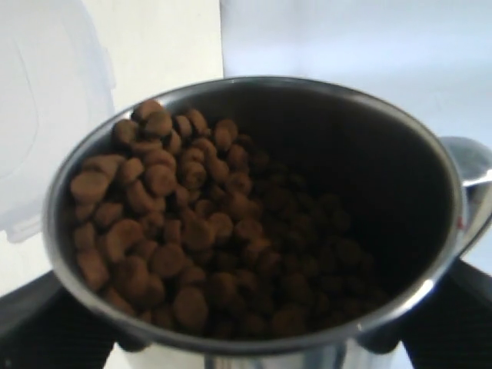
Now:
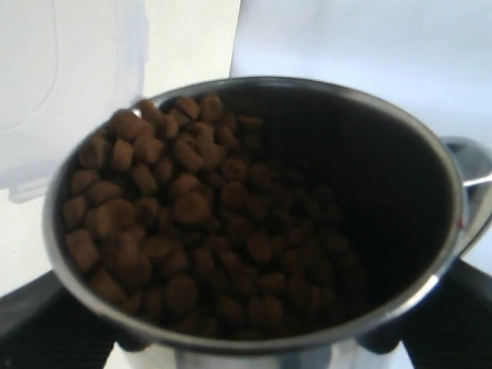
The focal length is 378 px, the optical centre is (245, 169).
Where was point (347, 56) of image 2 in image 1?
[336, 36]
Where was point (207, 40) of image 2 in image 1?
[193, 50]
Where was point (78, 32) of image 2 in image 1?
[58, 70]
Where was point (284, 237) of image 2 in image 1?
moved
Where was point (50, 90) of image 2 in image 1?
[41, 131]
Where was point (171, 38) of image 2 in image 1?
[154, 56]
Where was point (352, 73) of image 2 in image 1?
[344, 52]
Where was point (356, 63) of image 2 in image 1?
[345, 41]
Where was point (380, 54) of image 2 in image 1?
[369, 27]
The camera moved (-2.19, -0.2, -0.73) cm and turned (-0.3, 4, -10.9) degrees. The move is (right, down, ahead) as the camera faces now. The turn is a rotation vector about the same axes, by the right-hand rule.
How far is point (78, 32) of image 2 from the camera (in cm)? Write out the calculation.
In image 1: (58, 70)
Lens distortion: small
Corrected for the turn = (58, 70) rotated by (0.3, -4, 10.9) degrees = (47, 27)
Parallax in x = 47 - 78 = -31 px
Pixels from centre = 47 - 245 = -198 px
Depth = (focal length * move right - pixels from centre * move ahead) / parallax = (378 * (-2.19) - (-198) * (-0.73)) / (-31) = (-827.82 - 144.54) / (-31) = -972.36 / (-31) = 31.4 cm
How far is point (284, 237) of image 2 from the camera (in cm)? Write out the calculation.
In image 1: it moved, so can't triangulate
Depth by eye: about 11.0 cm
